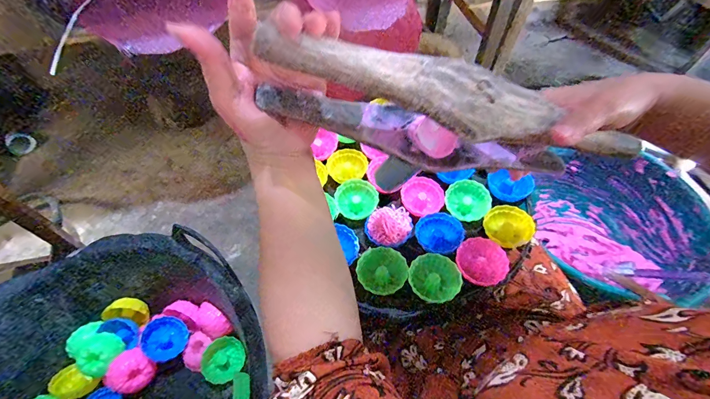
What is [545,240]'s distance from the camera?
836 mm

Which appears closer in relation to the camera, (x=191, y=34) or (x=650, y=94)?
(x=191, y=34)

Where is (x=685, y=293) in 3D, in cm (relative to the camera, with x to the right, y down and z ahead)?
(66.9, 19.1, 66.5)

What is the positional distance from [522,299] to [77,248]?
0.902 m

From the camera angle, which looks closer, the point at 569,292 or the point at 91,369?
the point at 91,369

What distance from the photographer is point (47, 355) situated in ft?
1.562

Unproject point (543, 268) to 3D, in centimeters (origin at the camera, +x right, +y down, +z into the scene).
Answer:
(32.3, 11.8, 56.2)

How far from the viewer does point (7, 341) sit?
0.445m

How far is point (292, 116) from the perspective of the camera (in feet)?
0.823

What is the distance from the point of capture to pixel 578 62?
1.364 meters

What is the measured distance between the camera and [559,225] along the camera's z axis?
86.4 cm

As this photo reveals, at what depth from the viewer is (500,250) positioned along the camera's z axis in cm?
41.1

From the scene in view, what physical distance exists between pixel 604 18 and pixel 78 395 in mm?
1896

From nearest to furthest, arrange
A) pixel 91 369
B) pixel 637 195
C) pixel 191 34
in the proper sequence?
pixel 191 34, pixel 91 369, pixel 637 195

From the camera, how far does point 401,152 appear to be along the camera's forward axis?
27.6 cm

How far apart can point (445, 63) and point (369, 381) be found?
0.231 m

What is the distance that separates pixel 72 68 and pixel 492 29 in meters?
1.051

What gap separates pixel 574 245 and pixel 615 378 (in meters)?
0.684

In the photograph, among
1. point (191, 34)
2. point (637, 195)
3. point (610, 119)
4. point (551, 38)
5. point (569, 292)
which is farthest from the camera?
point (551, 38)

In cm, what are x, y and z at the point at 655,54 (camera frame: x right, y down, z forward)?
(121.1, -58.3, 132.2)

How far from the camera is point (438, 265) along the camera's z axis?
0.399 m

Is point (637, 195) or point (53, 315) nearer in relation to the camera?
point (53, 315)

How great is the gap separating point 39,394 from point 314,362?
0.485 metres
